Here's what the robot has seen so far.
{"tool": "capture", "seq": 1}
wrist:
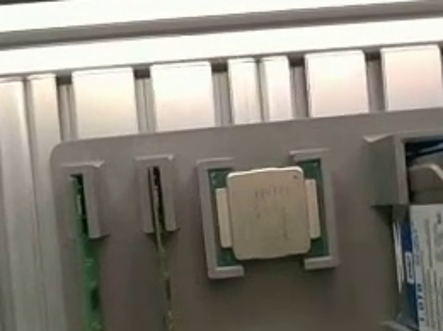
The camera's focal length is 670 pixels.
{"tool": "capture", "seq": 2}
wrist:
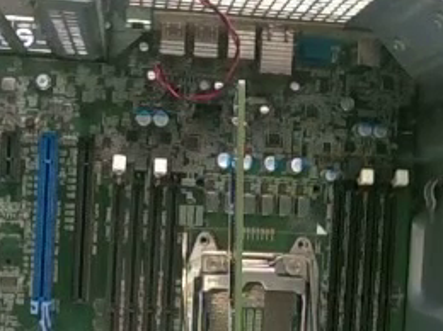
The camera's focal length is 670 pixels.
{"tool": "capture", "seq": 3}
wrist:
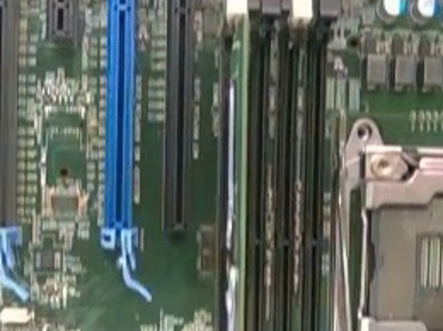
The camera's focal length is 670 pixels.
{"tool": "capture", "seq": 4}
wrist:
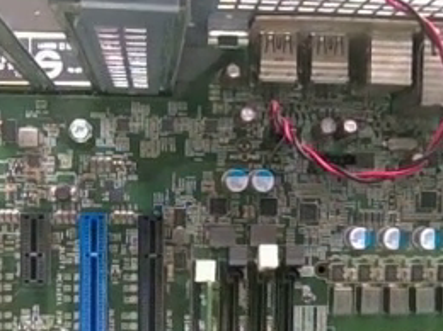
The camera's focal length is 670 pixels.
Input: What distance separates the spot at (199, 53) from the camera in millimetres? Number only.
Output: 246
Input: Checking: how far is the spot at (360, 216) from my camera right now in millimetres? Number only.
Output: 252
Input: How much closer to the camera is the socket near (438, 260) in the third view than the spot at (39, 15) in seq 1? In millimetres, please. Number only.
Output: 105
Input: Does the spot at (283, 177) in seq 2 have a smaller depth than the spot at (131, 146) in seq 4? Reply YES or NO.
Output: NO
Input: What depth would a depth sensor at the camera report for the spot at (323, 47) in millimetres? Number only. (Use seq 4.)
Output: 237
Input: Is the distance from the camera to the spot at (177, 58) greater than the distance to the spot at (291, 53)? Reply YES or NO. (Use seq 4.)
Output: NO
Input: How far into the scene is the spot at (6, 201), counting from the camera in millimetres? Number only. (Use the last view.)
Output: 240
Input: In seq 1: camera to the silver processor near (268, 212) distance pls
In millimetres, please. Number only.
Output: 326
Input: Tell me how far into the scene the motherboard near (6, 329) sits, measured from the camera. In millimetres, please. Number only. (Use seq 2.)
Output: 358
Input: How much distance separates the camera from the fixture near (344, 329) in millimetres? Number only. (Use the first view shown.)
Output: 338
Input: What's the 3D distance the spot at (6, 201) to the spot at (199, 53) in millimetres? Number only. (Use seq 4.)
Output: 88
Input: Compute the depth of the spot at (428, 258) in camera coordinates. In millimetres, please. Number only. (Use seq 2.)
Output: 374
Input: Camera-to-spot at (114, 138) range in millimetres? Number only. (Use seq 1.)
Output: 340
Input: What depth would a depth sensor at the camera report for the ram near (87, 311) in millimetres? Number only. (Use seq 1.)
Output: 309
